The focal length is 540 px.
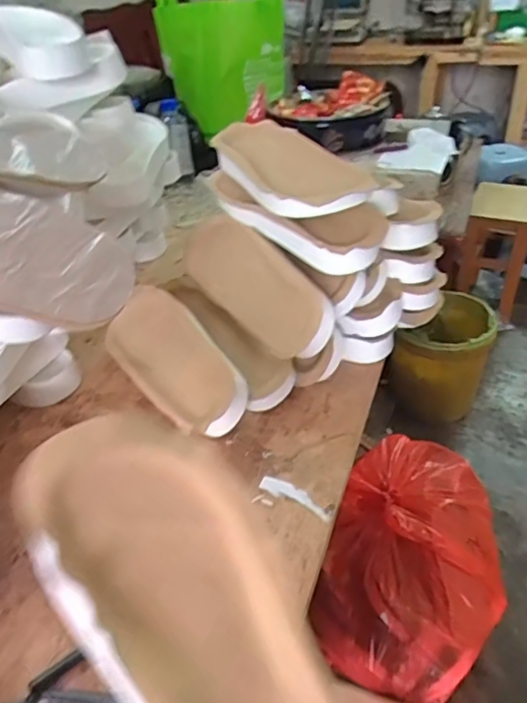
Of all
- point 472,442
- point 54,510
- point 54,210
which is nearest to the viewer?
point 54,510

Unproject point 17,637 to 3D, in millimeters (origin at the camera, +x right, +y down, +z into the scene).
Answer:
(-180, 209, 395)

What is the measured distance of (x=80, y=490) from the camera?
0.831 ft

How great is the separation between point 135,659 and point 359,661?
2.742 ft

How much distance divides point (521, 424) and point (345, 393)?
1.127m

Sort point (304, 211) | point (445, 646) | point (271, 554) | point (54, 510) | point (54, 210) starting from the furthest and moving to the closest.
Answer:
point (445, 646)
point (304, 211)
point (54, 210)
point (271, 554)
point (54, 510)

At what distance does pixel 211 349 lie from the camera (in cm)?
55.9

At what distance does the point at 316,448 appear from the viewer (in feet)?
1.752

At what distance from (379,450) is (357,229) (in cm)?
71.9

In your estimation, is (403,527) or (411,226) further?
(403,527)

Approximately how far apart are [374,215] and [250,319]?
0.169 metres

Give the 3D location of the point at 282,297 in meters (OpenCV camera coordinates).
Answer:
(0.020, -0.055, 0.553)

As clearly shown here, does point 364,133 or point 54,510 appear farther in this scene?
point 364,133

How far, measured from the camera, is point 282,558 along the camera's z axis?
0.292m

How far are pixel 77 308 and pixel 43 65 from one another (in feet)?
1.106

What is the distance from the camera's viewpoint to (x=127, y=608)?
0.823 feet

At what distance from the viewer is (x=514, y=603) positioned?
1116 mm

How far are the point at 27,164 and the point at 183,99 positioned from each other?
874mm

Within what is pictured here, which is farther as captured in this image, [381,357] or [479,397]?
[479,397]

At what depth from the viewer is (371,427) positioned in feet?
4.875

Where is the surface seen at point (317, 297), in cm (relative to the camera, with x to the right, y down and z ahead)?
(5.4, -5.4, 54.1)

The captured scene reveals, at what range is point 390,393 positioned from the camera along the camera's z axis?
1.464 meters

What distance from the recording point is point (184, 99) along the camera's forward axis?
1231 mm
